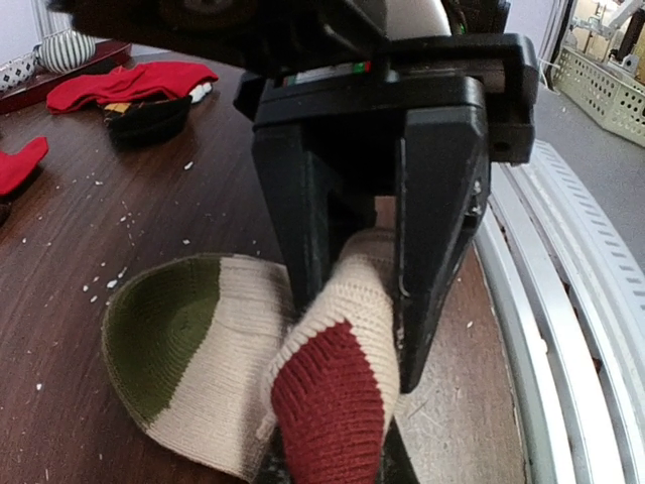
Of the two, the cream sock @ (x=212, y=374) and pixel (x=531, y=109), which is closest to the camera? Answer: Pixel (x=531, y=109)
